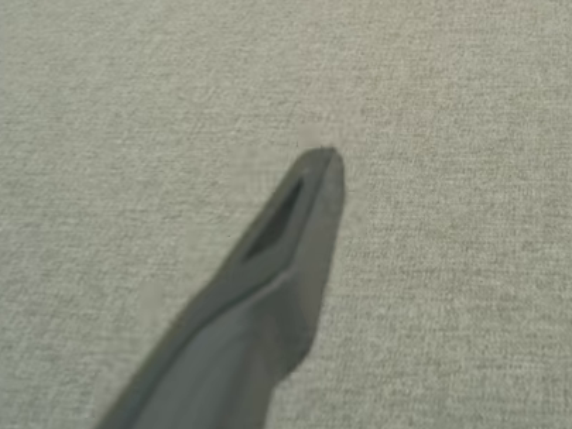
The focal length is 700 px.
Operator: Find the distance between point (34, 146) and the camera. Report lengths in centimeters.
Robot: 29.5 centimeters or so.
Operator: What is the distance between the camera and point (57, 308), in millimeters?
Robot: 235 millimeters, roughly.
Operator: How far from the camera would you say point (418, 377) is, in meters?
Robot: Estimated at 0.183 meters.
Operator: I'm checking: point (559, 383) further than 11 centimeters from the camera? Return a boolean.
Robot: True
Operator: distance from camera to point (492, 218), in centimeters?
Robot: I'd estimate 20.5 centimeters.
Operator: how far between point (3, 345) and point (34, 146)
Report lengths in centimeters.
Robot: roughly 9.0 centimeters
